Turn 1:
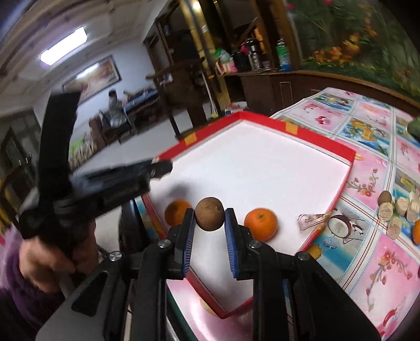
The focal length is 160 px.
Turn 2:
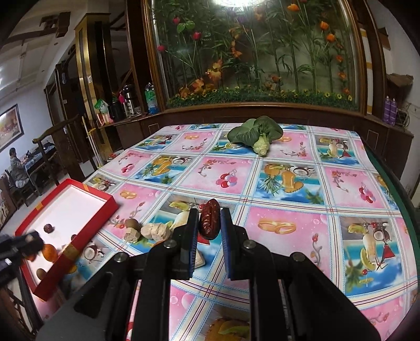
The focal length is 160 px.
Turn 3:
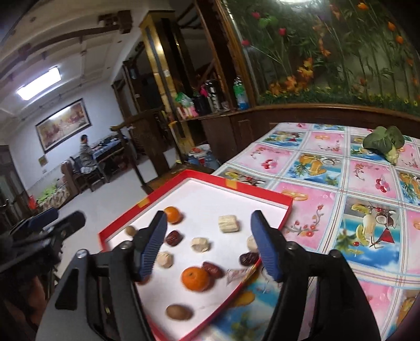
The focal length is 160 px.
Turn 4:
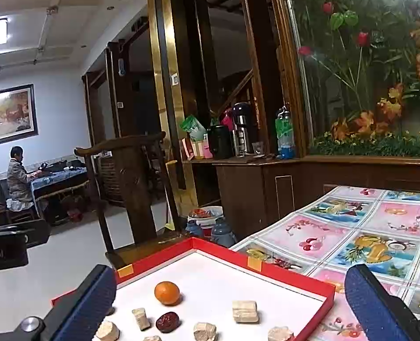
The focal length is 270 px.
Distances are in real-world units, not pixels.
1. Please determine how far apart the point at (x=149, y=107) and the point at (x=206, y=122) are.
2465 millimetres or so.
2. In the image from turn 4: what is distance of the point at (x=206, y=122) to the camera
Around 2337 millimetres.
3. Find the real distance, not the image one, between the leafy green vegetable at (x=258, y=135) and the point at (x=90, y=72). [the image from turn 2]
My estimate is 2242 millimetres.
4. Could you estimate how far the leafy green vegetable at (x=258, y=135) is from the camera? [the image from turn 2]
Roughly 358 millimetres from the viewpoint.
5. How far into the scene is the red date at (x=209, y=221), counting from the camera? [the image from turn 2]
105 millimetres, roughly.
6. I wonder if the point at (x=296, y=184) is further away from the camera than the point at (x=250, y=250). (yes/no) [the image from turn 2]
yes
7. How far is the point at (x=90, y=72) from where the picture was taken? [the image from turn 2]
1350 millimetres, roughly.
